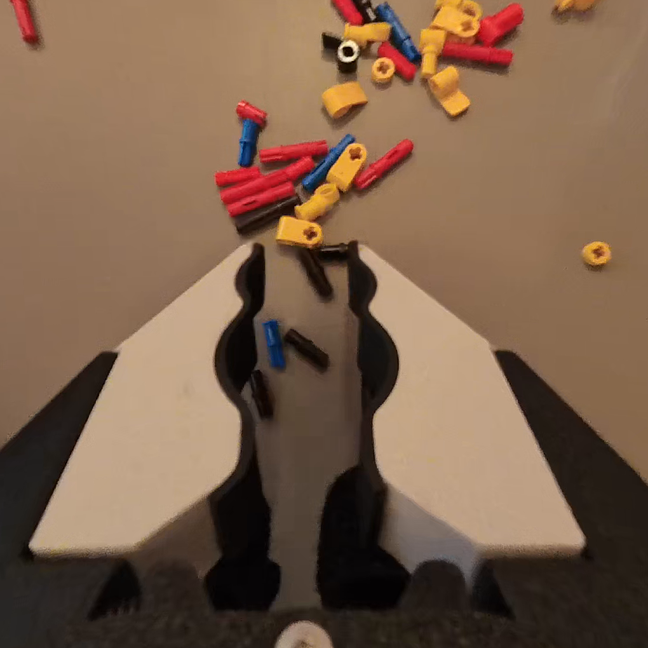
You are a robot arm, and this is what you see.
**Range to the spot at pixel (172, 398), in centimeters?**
8.5 cm.

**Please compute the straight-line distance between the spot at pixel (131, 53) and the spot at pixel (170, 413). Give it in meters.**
0.156 m.

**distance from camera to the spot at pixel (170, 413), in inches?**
3.2 in.

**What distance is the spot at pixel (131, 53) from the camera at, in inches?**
7.1 in.

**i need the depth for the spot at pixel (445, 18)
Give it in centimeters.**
17.1 cm.

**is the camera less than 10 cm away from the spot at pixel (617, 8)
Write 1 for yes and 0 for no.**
0

